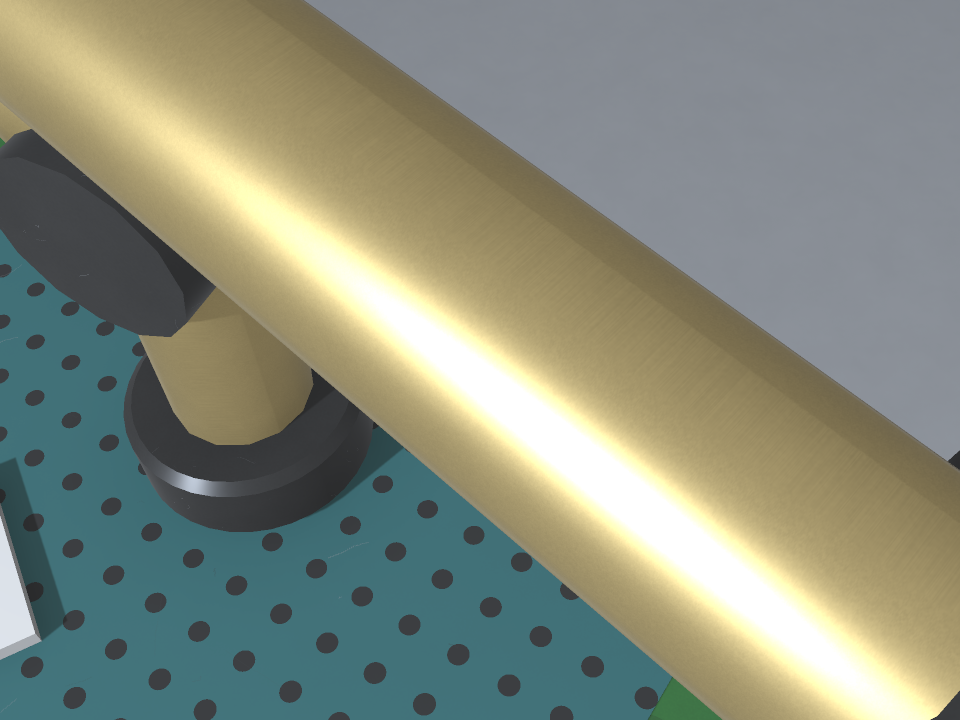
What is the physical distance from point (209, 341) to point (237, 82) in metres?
0.20

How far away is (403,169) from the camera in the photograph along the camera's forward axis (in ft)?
0.65

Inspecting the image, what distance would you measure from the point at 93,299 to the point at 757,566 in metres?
0.26

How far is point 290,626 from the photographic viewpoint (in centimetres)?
43.9

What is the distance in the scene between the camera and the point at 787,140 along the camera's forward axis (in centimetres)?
156.5

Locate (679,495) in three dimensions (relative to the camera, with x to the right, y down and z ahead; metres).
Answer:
(0.029, 0.020, 0.175)

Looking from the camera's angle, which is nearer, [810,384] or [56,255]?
[810,384]

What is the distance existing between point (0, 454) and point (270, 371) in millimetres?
143

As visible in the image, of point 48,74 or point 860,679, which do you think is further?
point 48,74

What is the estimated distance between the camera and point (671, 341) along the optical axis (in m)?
0.18

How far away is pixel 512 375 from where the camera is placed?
7.29 inches

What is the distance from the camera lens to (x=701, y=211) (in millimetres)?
1499

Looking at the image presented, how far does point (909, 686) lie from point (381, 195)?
0.11 metres

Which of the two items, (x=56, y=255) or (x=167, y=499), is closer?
(x=56, y=255)

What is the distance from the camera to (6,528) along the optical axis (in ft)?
1.53

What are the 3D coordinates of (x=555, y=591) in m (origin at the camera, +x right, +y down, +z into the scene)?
(0.028, 0.085, 0.442)

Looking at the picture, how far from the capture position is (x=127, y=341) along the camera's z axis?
0.52 meters

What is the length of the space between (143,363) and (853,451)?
347 millimetres

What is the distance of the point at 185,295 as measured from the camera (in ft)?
1.11

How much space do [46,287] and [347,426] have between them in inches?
7.09

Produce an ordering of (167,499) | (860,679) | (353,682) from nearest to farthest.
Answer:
1. (860,679)
2. (353,682)
3. (167,499)

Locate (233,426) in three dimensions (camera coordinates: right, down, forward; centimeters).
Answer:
(-8.9, 2.4, 43.4)

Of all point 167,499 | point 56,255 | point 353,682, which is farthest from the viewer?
point 167,499
